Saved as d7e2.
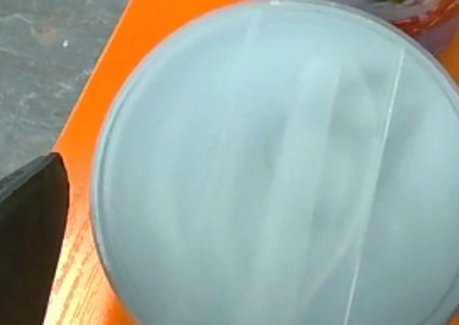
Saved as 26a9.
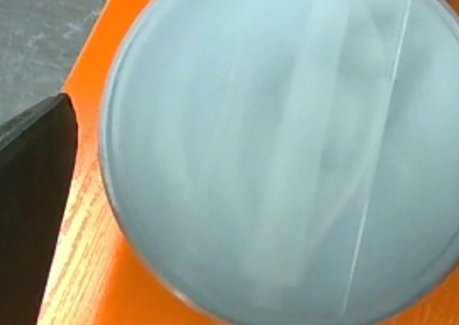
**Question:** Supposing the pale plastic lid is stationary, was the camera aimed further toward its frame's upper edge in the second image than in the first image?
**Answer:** no

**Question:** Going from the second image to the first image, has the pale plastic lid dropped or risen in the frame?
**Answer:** dropped

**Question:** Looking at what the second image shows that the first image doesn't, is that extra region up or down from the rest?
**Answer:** down

